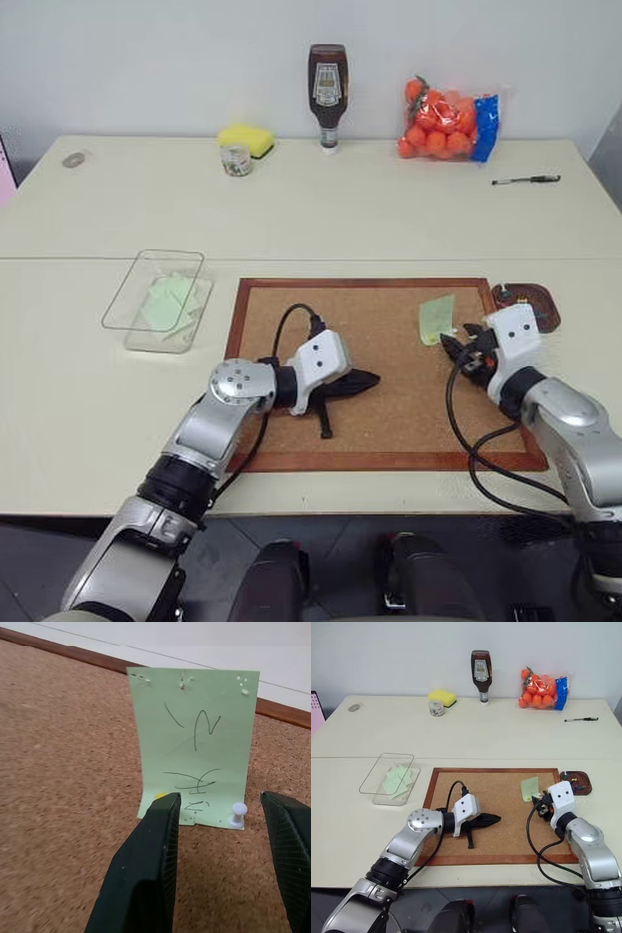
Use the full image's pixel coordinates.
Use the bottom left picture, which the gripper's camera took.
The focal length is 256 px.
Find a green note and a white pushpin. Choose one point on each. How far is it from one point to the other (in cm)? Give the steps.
Green note: pixel (195, 771), depth ≈ 12.5 cm
White pushpin: pixel (237, 812), depth ≈ 11.7 cm
Offset in the image plane ≈ 2.7 cm
Depth offset = 12.5 - 11.7 = 0.8 cm
Distance = √(offset in the image plane² + depth offset²) = √(2.7² + 0.8²) = 2.8 cm
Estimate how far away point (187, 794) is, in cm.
12.9
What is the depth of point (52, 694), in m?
0.185
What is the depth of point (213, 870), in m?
0.107
